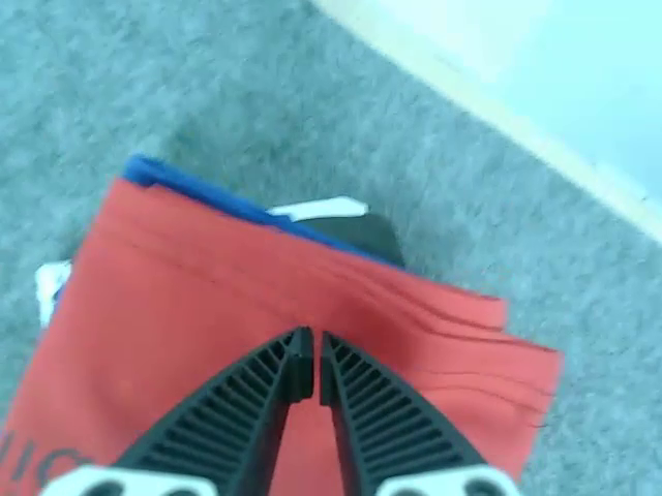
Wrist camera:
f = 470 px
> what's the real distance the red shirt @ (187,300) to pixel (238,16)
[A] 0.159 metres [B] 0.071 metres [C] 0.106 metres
A
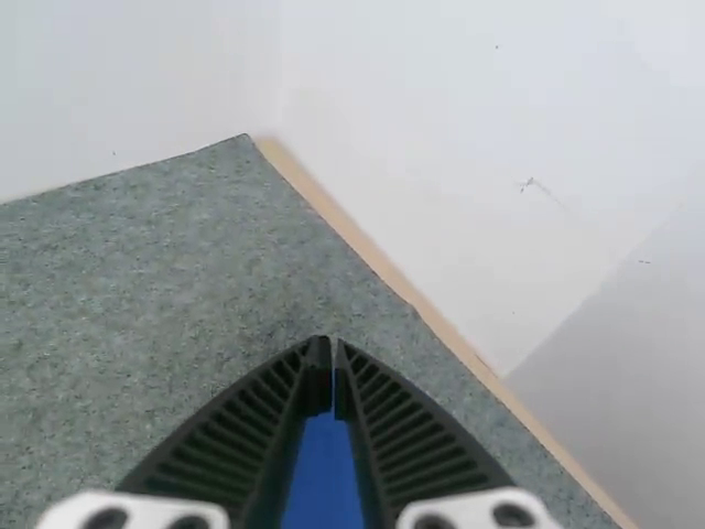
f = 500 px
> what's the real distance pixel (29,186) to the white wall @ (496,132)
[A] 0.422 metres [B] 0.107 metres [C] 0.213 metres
A
